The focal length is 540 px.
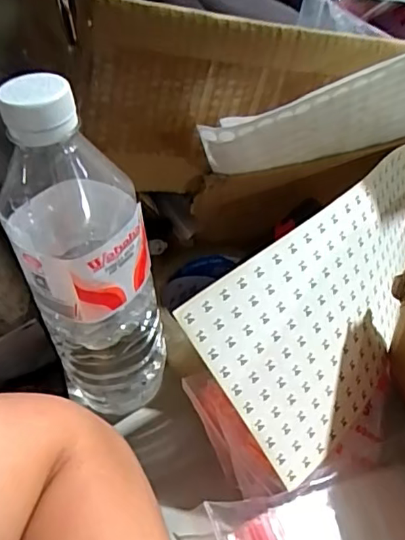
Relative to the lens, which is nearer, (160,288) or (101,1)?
(101,1)

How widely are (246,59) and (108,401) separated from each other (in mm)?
233

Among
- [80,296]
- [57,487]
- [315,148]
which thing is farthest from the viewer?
[315,148]

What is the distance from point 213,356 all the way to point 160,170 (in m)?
0.129

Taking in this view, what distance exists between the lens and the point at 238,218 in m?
0.392

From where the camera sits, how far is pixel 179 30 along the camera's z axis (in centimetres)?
29.1

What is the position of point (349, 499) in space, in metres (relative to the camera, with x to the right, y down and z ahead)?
(0.085, 0.132, 0.307)

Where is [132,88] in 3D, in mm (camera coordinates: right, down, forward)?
(-38, -100, 303)

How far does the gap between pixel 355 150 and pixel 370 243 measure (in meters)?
0.073

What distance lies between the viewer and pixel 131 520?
0.870ft

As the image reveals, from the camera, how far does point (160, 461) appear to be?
356mm

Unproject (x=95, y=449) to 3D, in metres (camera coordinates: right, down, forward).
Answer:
(-0.055, 0.093, 0.283)

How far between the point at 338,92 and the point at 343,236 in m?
0.084

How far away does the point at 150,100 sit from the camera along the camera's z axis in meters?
0.314

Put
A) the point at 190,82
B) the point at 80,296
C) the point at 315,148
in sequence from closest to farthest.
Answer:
the point at 80,296
the point at 190,82
the point at 315,148

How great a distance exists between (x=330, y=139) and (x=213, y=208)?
3.61 inches

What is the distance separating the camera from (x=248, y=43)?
30.6cm

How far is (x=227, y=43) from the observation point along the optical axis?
0.304m

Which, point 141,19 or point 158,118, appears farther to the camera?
point 158,118

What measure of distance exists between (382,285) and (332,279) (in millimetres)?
56

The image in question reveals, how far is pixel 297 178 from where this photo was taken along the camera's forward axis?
14.57 inches

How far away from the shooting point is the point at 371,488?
31.4cm

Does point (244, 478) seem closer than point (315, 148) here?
Yes
